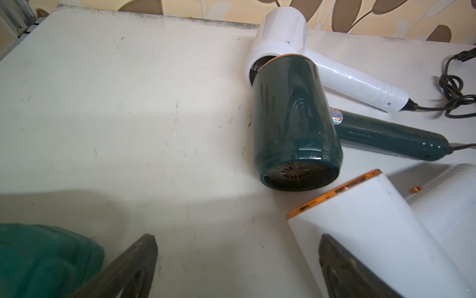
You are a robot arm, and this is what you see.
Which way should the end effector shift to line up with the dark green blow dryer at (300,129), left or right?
Right
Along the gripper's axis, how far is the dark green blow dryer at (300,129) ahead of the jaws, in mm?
54 millimeters
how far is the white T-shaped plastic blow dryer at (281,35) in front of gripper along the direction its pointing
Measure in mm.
163 millimeters
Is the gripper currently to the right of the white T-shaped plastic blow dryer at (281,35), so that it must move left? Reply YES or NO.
NO
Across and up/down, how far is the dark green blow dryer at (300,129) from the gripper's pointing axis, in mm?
Right by 47 millimeters, up by 44 millimeters
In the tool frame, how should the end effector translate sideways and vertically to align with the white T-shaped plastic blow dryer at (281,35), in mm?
Right by 52 millimeters, up by 111 millimeters
